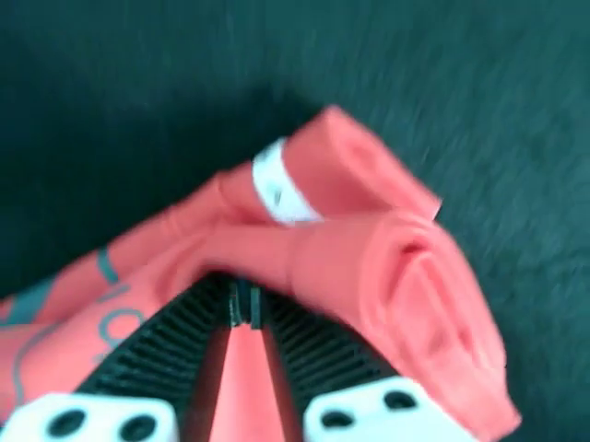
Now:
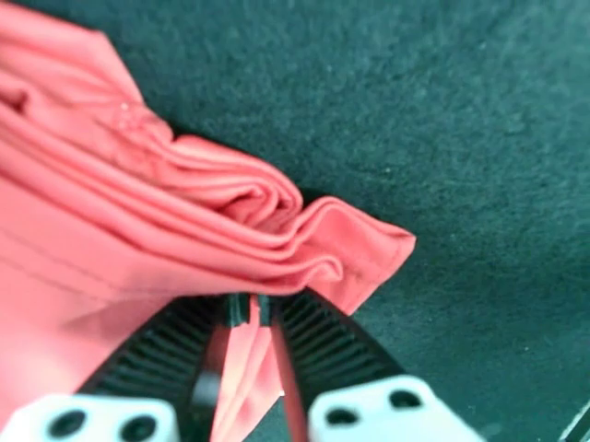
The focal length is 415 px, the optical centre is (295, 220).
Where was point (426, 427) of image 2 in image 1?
on the gripper
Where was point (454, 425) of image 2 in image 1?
on the gripper
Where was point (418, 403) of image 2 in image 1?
on the gripper
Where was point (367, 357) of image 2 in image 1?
on the gripper
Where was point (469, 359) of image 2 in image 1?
out of view
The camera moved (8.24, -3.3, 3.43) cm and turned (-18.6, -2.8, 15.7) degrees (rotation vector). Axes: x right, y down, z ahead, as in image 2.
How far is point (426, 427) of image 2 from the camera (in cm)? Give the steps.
Same point in image 1: it moves with the camera, so can't triangulate
Depth: about 7.0 cm
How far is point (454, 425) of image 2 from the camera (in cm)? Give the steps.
Same point in image 1: it moves with the camera, so can't triangulate
Depth: about 7.1 cm
